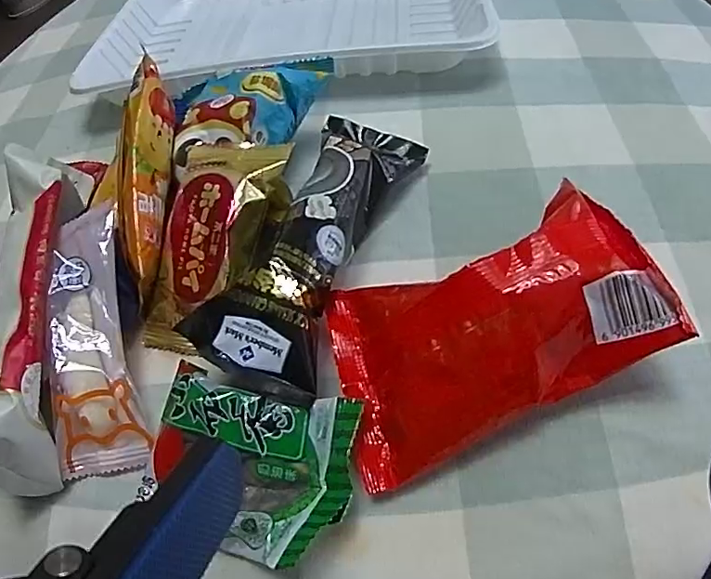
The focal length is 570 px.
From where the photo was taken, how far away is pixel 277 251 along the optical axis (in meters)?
0.201

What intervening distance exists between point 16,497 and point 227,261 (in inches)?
5.37

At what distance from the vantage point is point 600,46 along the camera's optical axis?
32.6cm

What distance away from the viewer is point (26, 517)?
0.190m

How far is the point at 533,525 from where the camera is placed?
165 millimetres

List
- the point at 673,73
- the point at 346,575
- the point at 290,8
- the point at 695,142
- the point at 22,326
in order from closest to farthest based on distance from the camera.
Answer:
the point at 346,575 < the point at 22,326 < the point at 695,142 < the point at 673,73 < the point at 290,8

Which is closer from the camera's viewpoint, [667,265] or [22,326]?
[22,326]

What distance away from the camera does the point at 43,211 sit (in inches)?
9.02

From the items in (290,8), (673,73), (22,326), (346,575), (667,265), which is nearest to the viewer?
(346,575)

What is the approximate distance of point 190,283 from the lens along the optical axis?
0.714ft

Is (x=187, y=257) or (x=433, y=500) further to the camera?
(x=187, y=257)

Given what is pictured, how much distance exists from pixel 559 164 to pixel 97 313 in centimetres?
22.1

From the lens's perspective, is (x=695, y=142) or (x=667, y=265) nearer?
(x=667, y=265)

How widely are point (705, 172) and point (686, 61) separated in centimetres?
11.7

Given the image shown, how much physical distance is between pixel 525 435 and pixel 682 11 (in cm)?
37.1

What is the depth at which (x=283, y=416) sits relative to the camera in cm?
18.2

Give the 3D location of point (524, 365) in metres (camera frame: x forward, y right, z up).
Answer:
(0.169, 0.052, -0.024)

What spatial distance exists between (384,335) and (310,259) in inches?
1.47

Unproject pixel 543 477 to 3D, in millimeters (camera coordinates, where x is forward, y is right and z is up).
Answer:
(174, 60, -63)

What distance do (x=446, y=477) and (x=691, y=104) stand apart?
0.262 meters

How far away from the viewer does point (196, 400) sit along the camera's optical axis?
0.187 metres

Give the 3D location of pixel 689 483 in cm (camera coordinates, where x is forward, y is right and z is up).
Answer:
(16.2, 11.1, -6.9)

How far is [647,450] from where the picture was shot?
0.566ft
